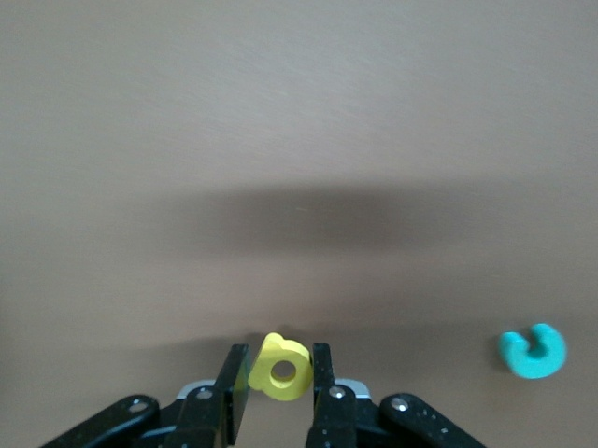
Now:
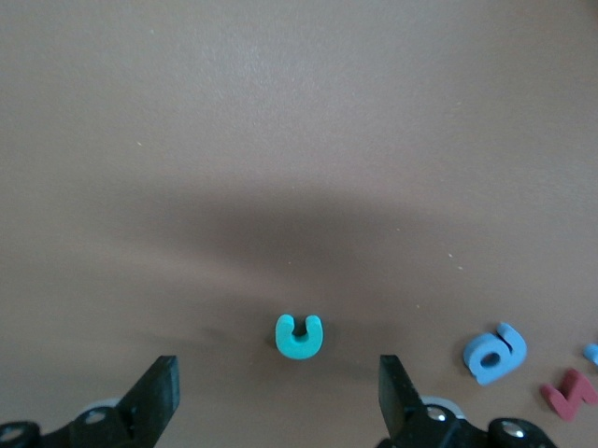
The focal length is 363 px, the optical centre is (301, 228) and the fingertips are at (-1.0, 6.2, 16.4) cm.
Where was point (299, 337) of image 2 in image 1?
[531, 353]
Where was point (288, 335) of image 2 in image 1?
[522, 356]
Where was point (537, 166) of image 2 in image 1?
out of view
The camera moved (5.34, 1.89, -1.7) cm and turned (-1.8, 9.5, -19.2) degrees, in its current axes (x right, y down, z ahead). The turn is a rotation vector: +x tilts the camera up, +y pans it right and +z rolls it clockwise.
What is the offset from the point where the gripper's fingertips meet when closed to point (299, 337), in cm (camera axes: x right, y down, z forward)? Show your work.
Same point in image 1: (531, 353)
Lens distortion: small
With the camera's turn undone = (531, 353) rotated by (1.8, -9.5, 19.2) degrees = (407, 385)
Shift in x = 407 − 299 = 108 px
Pixels from centre = 407 − 301 = 106 px
Depth = (focal length × move right − pixels from centre × move ahead) ÷ shift = (363 × 5.34 − 106 × (-1.7)) ÷ 108 = (1938.42 − (-180.2)) ÷ 108 = 2118.62 ÷ 108 = 19.6 cm
Right of the camera = (x − centre x) × depth ÷ focal length = (299 − 301) × 19.6 ÷ 363 = -0.1 cm
Down from the camera = (y − centre y) × depth ÷ focal length = (337 − 228) × 19.6 ÷ 363 = 5.9 cm
From the fingertips = (right, down, depth) − fingertips = (-0.1, 5.9, 19.6) − (-1.0, 6.2, 16.4) = (0.9, -0.3, 3.2) cm
Would the fingertips close on that exact spot? no
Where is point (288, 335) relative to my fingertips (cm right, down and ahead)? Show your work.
Same point in image 1: (522, 356)
Lens distortion: small
With the camera's turn undone = (522, 356) rotated by (1.8, -9.5, 19.2) degrees = (399, 386)
Shift in x = 399 − 288 = 111 px
Pixels from centre = 399 − 301 = 98 px
Depth = (focal length × move right − pixels from centre × move ahead) ÷ shift = (363 × 5.34 − 98 × (-1.7)) ÷ 111 = (1938.42 − (-166.6)) ÷ 111 = 2105.02 ÷ 111 = 19.0 cm
Right of the camera = (x − centre x) × depth ÷ focal length = (288 − 301) × 19.0 ÷ 363 = -0.7 cm
Down from the camera = (y − centre y) × depth ÷ focal length = (335 − 228) × 19.0 ÷ 363 = 5.6 cm
From the fingertips = (right, down, depth) − fingertips = (-0.7, 5.6, 19.0) − (-1.0, 6.2, 16.4) = (0.3, -0.6, 2.6) cm
Would the fingertips close on that exact spot? no
